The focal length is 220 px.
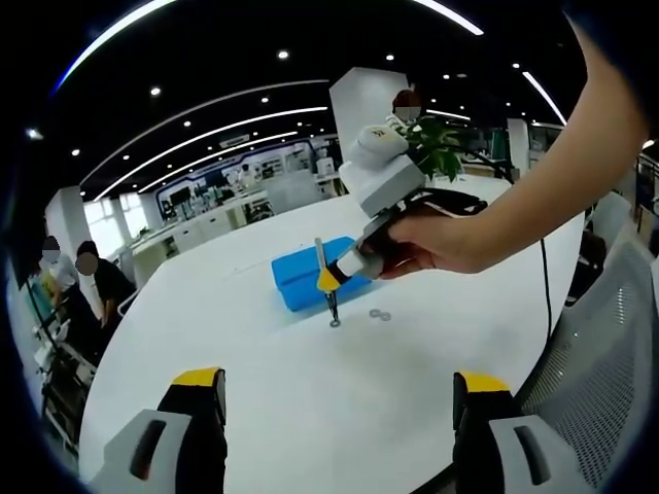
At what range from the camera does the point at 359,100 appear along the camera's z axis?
96.77 inches

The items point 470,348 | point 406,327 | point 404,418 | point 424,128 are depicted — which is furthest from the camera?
point 424,128

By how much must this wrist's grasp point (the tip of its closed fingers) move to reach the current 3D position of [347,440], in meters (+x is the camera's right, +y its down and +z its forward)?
(0.002, 0.101, 0.037)

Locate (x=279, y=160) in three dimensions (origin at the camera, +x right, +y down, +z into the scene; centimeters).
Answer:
(-140.3, -240.7, 430.9)

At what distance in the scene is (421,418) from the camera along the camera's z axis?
15.8cm

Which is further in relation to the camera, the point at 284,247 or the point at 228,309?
the point at 284,247

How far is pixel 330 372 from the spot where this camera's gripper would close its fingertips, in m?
0.133

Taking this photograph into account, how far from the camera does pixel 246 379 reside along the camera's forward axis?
0.762ft

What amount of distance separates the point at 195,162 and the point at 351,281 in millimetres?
5408

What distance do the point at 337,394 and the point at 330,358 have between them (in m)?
0.053

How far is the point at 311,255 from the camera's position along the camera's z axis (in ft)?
1.427

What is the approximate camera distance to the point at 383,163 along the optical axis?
16.9cm

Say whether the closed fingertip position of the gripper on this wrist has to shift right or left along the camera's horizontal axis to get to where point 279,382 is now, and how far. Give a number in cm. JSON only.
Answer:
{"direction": "left", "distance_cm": 7.8}

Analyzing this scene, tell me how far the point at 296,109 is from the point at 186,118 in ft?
7.504

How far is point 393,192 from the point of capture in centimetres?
17.3

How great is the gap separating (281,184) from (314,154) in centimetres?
321.6

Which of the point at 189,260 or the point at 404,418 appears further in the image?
the point at 189,260

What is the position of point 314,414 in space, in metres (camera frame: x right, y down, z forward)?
(-0.028, 0.150, 0.184)

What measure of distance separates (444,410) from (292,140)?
16.957ft

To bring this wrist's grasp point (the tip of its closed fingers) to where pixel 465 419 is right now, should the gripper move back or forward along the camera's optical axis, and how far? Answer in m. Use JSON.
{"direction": "back", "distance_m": 0.056}

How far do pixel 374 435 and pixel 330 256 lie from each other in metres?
0.347

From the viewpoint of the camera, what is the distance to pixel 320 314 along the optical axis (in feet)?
1.073

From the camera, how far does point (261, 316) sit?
0.347 metres

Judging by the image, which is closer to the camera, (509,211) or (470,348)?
(509,211)

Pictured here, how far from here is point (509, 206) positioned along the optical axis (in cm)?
13.0

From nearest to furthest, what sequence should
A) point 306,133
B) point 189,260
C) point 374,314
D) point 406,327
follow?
point 406,327, point 374,314, point 189,260, point 306,133

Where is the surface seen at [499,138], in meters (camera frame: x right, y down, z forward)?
(1.239, -1.012, 1.139)
